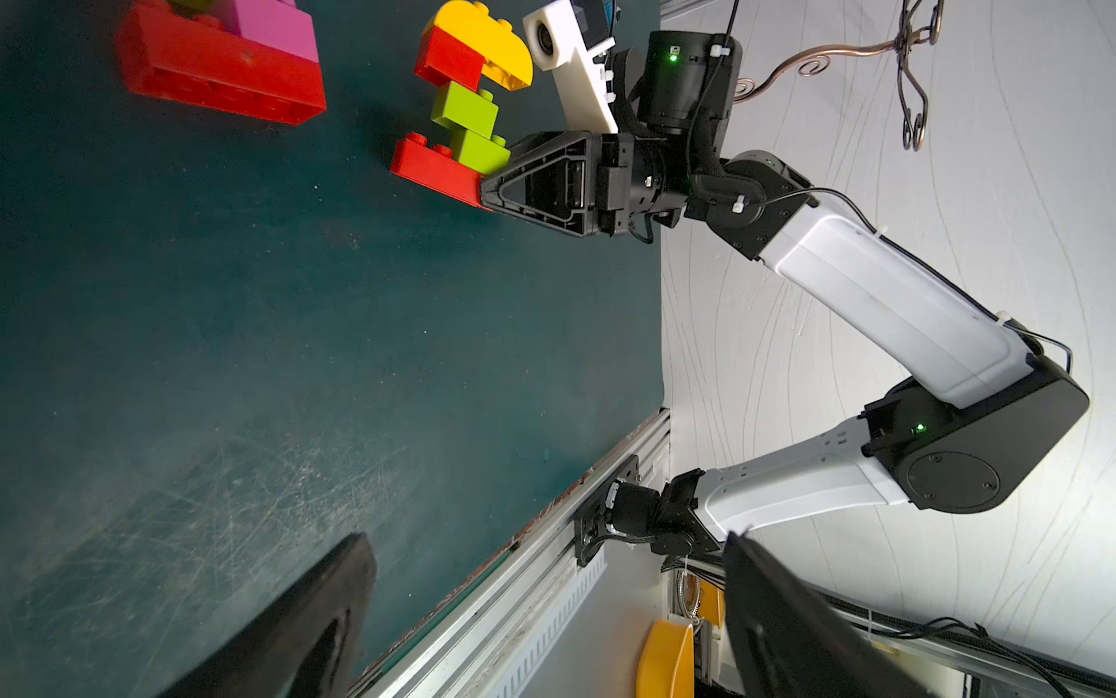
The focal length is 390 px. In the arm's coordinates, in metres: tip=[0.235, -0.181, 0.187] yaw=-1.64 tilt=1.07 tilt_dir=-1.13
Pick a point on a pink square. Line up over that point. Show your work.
Pink square: pixel (271, 27)
Going straight down, the gripper lands at: (246, 445)
Offset right in the image: about -0.001 m
Offset up in the image: about 0.169 m
Image right, in the arm's axes = (cos(yaw), sin(yaw)) = (cos(-1.64), sin(-1.64)) = (-0.069, -0.998)
Image up, in the arm's axes = (-sin(yaw), cos(yaw)) = (0.998, -0.069)
Move = offset right * image right + offset up * image up = -0.001 * (-0.069, -0.998) + 0.169 * (0.998, -0.069) = (0.169, -0.011) m
Target = tip + move = (0.235, -0.181) + (0.169, -0.011) = (0.404, -0.192) m
Distance to move = sqrt(0.169^2 + (-0.011)^2) = 0.169 m
Already lined up (within 0.02 m)? 0.169 >= 0.02, so no
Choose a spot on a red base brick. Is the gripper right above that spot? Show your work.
Red base brick: pixel (432, 166)
Going straight down, the gripper lands at: (246, 445)
Offset right in the image: about 0.077 m
Offset up in the image: about 0.139 m
Image right, in the arm's axes = (cos(yaw), sin(yaw)) = (cos(-1.64), sin(-1.64)) = (-0.069, -0.998)
Image up, in the arm's axes = (-sin(yaw), cos(yaw)) = (0.998, -0.069)
Move = offset right * image right + offset up * image up = 0.077 * (-0.069, -0.998) + 0.139 * (0.998, -0.069) = (0.133, -0.086) m
Target = tip + move = (0.235, -0.181) + (0.133, -0.086) = (0.368, -0.267) m
Distance to move = sqrt(0.133^2 + (-0.086)^2) = 0.158 m
Lined up (within 0.02 m)? 0.158 >= 0.02, so no
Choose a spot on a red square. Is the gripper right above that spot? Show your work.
Red square: pixel (451, 57)
Going straight down, the gripper lands at: (246, 445)
Offset right in the image: about 0.075 m
Offset up in the image: about 0.189 m
Image right, in the arm's axes = (cos(yaw), sin(yaw)) = (cos(-1.64), sin(-1.64)) = (-0.069, -0.998)
Image up, in the arm's axes = (-sin(yaw), cos(yaw)) = (0.998, -0.069)
Move = offset right * image right + offset up * image up = 0.075 * (-0.069, -0.998) + 0.189 * (0.998, -0.069) = (0.183, -0.088) m
Target = tip + move = (0.235, -0.181) + (0.183, -0.088) = (0.418, -0.269) m
Distance to move = sqrt(0.183^2 + (-0.088)^2) = 0.203 m
Lined up (within 0.02 m)? 0.203 >= 0.02, so no
